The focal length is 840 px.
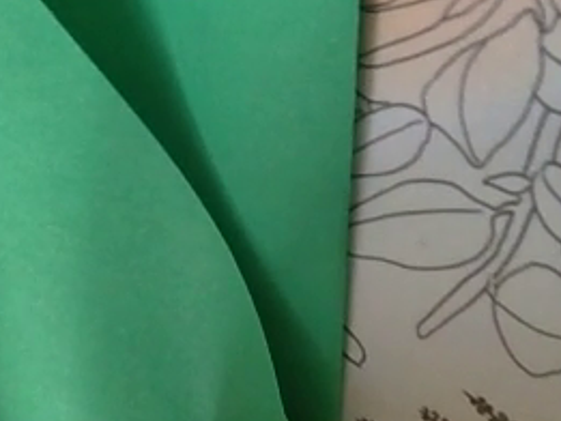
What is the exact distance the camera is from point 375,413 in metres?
0.083

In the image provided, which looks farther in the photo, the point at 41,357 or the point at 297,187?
the point at 41,357

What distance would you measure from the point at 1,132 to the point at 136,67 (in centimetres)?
1.9

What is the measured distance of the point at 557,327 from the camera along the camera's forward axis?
6.7cm

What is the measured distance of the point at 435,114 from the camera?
2.65 inches

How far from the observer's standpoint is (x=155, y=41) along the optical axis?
78 mm

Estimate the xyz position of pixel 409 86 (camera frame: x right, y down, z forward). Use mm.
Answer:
(10, -10, 68)

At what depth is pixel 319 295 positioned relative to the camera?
0.080 metres

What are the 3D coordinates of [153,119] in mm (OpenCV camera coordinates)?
(-12, -9, 82)

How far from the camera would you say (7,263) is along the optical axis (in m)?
0.096

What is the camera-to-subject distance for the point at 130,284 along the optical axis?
90 millimetres

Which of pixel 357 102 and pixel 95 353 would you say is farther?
pixel 95 353

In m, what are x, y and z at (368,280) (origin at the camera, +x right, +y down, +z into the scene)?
(0.008, 0.006, 0.077)

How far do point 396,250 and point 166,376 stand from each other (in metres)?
0.032

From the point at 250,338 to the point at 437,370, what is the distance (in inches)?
0.75

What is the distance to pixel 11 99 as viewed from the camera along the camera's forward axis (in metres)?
0.087

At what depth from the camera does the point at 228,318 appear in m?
0.085

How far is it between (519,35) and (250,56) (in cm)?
2.4

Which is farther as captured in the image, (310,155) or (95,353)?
(95,353)

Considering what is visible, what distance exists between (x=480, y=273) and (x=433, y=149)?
0.011 metres
